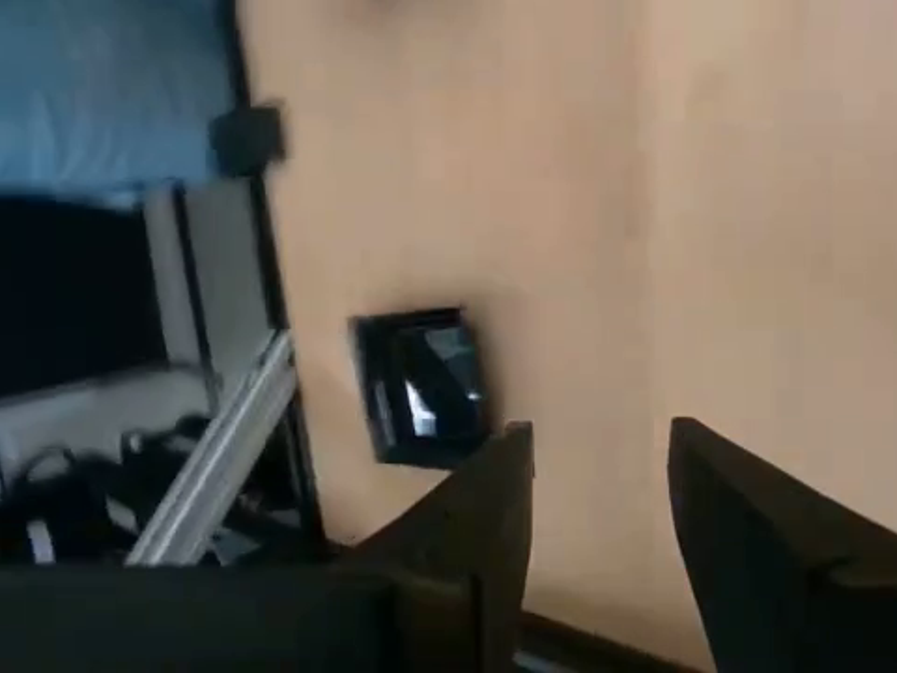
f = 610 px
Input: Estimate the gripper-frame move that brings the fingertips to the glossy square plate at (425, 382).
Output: Left by 5.4 cm, down by 4.2 cm, forward by 11.8 cm.
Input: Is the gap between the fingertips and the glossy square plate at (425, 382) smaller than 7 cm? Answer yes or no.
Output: No.
